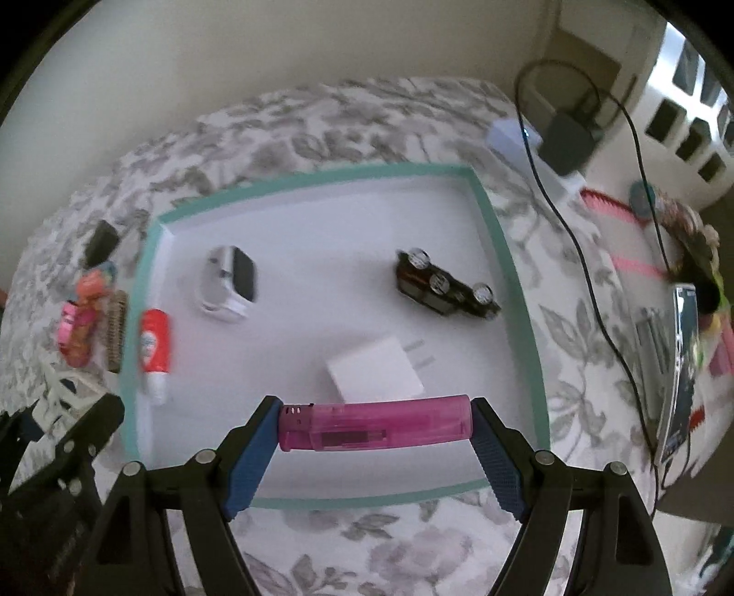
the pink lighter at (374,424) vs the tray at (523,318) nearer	pink lighter
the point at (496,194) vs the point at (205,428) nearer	point at (205,428)
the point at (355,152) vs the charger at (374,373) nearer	charger at (374,373)
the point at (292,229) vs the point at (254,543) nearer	point at (254,543)
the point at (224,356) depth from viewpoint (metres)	0.19
